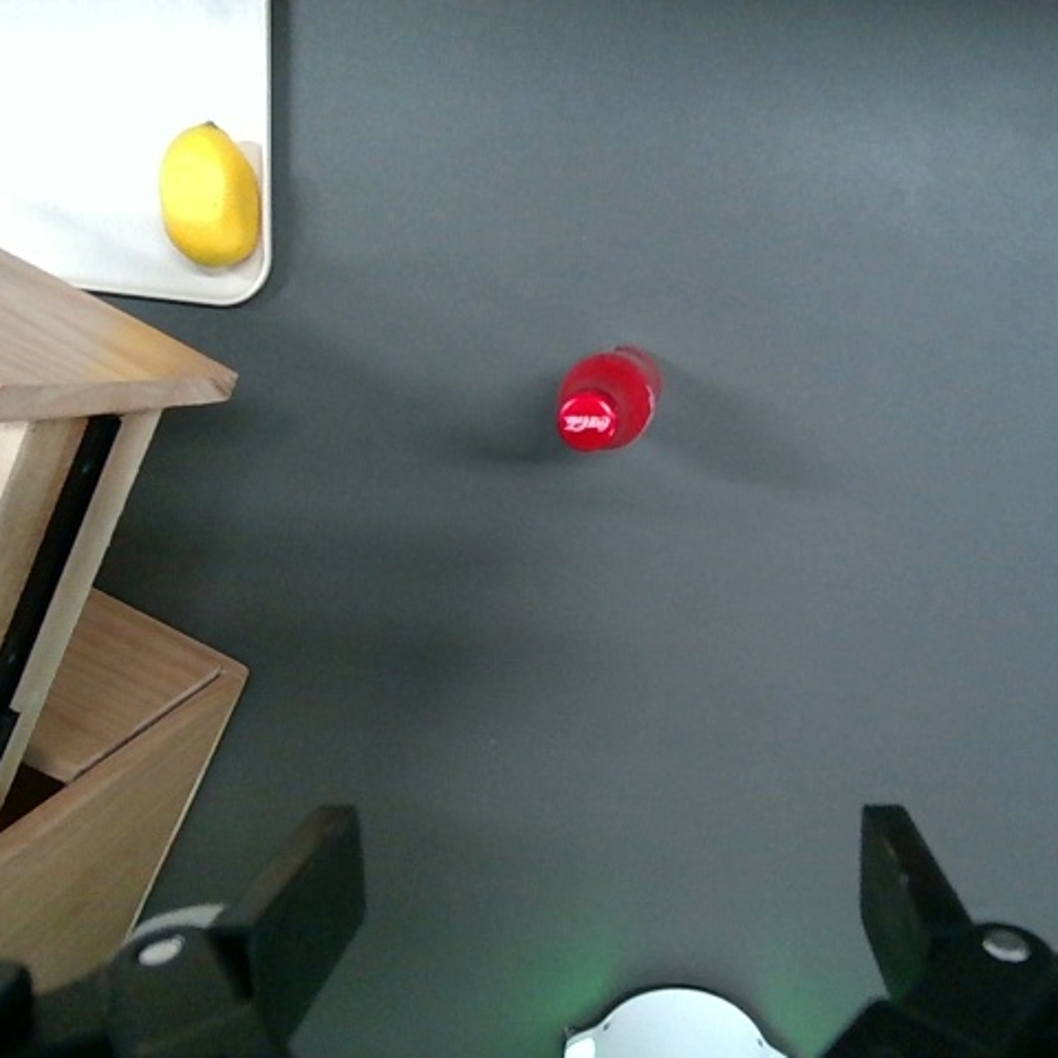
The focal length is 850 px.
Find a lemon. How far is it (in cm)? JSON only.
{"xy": [212, 197], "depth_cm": 50.4}
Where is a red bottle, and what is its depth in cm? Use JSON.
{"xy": [607, 406], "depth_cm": 39.0}
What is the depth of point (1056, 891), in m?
0.660
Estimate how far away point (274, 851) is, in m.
0.677
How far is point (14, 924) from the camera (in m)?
0.454
